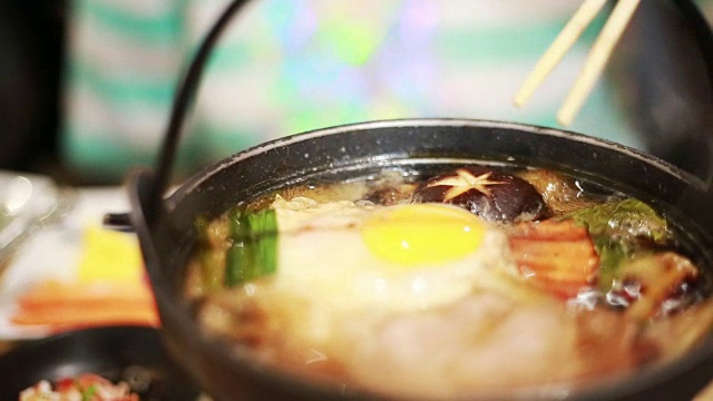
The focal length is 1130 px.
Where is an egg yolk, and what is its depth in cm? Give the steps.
Position in the image: (422, 234)
Opposite edges: (362, 235), (485, 232)
Size in pixels = √((485 - 362)² + (235 - 232)²) = 123 px
Actual size ≈ 4.2 cm
Distance = focal length · actual size / size in pixels = 1130 · 4.2 / 123 = 38.6 cm
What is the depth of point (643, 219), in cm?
39.4
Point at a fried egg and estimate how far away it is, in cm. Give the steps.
Position in the image: (384, 254)
Opposite edges: (277, 252), (509, 256)
Size in pixels = √((509 - 277)² + (256 - 252)²) = 232 px
Actual size ≈ 7.8 cm
Distance = focal length · actual size / size in pixels = 1130 · 7.8 / 232 = 38.0 cm
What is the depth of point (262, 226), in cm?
39.1
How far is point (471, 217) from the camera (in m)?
0.395
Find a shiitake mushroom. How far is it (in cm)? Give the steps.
Position in the image: (485, 194)
Opposite edges: (419, 185), (546, 205)
Size in pixels = √((546 - 419)² + (205 - 185)²) = 129 px
Actual size ≈ 4.6 cm
Distance = focal length · actual size / size in pixels = 1130 · 4.6 / 129 = 40.3 cm
